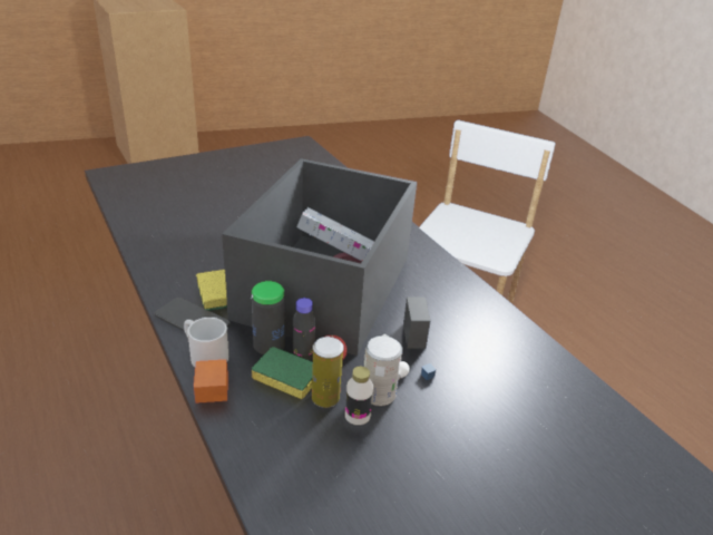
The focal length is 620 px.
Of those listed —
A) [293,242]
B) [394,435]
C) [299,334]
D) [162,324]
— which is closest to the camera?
[394,435]

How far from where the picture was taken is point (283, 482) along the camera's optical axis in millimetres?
1030

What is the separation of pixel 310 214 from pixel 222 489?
1.07 m

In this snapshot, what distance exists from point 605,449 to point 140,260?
1.12m

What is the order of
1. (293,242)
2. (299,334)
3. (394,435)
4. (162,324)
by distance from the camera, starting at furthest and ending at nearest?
(293,242), (162,324), (299,334), (394,435)

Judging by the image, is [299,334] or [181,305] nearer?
[299,334]

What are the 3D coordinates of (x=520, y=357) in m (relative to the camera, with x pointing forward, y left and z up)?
(1.324, -0.348, -0.190)

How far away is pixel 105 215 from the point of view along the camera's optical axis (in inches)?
67.09

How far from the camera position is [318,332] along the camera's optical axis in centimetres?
129.8

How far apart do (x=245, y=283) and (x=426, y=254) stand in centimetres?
54.1

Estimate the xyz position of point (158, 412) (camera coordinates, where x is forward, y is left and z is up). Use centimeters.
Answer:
(232.9, 73.8, -54.3)

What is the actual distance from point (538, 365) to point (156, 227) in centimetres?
103.1

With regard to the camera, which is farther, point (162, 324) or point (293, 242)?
point (293, 242)

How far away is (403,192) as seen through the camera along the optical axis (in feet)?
4.94

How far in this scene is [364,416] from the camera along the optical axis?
3.721 ft

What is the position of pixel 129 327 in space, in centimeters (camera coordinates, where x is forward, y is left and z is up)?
(272.1, 98.9, -26.0)

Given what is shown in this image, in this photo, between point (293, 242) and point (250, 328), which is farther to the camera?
point (293, 242)

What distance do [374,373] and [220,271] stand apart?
0.52 metres

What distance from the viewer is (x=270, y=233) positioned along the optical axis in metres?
1.45

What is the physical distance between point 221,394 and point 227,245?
0.29m

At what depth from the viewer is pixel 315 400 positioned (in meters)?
1.17

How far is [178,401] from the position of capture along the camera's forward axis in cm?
238.1

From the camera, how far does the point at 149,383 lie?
8.032ft
